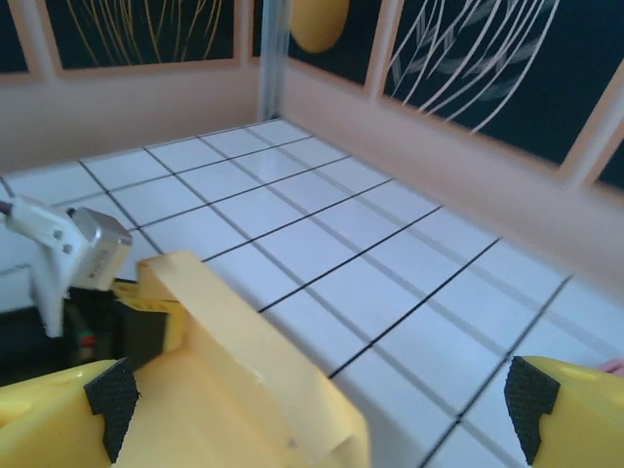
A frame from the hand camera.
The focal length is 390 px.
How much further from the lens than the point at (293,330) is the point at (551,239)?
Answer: 15.7 cm.
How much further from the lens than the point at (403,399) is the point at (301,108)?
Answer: 48.2 cm.
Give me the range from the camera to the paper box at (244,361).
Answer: 22.0 cm.
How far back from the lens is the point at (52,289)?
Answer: 23.7 cm.
